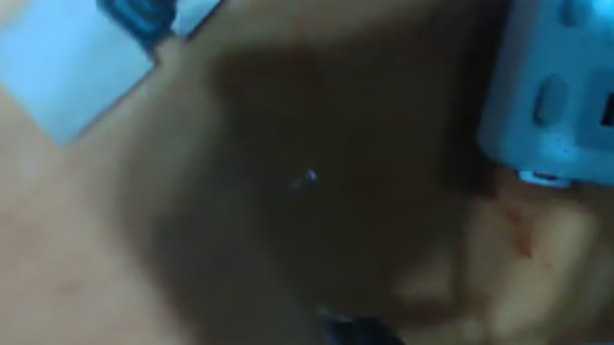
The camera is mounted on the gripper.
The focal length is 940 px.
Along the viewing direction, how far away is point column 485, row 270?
About 45.1 cm from the camera.
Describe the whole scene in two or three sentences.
A blurry view looks down on a tan or brown surface with a large dark shadow across the middle. A light blue object with rounded corners is cut off at the right edge, and pale flat pieces with a darker blue item sit at the upper left. A tiny shiny speck lies near the center, and a dark tip pokes in from the bottom edge.
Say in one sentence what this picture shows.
It shows a blurry close view of a shadowed brownish surface with a light blue object at the right, pale and blue items at the upper left, and a tiny shiny bit near the middle.
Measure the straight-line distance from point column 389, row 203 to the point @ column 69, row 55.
I'd say 16.6 cm.
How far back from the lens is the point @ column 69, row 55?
That's 33.9 cm.
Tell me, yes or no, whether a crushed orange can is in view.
No, there is no crushed orange can in view.
